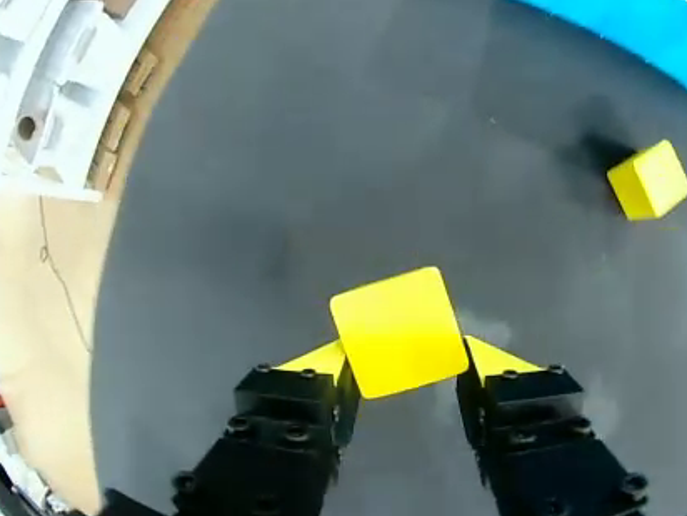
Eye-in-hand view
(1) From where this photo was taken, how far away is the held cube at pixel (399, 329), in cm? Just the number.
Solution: 10.4
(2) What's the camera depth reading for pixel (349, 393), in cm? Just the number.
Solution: 11.0
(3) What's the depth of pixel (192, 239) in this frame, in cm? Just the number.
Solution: 21.5
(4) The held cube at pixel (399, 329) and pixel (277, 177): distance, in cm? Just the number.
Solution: 12.7
